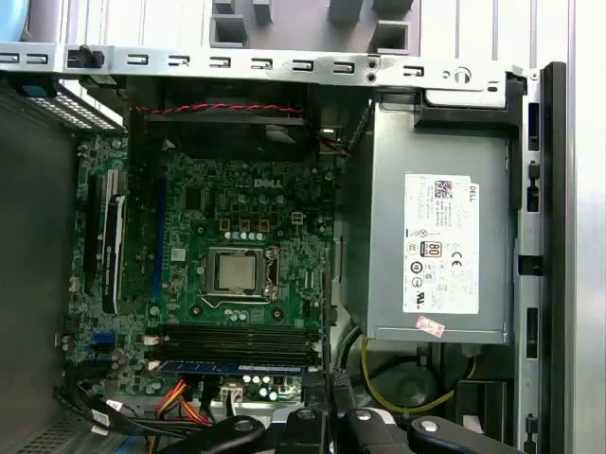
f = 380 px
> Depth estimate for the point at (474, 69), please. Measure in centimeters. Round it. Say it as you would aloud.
Twenty centimetres.
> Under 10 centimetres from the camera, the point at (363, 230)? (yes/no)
No.
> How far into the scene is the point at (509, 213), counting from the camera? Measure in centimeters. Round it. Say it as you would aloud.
Twenty-one centimetres.
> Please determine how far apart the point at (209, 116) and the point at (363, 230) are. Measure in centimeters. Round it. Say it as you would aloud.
Eleven centimetres.
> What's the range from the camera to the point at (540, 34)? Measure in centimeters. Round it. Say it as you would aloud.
Thirty-seven centimetres.
